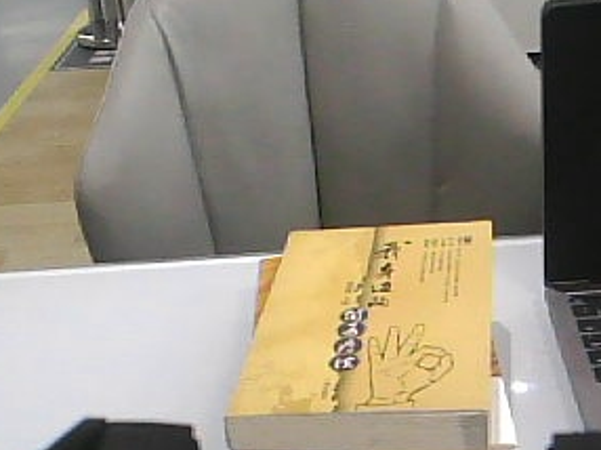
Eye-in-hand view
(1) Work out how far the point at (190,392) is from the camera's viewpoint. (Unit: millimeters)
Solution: Around 688 mm
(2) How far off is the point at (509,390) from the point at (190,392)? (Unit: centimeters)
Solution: Around 21.1 cm
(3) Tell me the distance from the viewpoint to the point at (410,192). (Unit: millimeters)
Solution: Around 1088 mm
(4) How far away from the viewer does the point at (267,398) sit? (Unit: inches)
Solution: Around 22.4 in
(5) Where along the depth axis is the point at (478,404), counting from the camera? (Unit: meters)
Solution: Around 0.538 m
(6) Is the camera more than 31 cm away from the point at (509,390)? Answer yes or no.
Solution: Yes
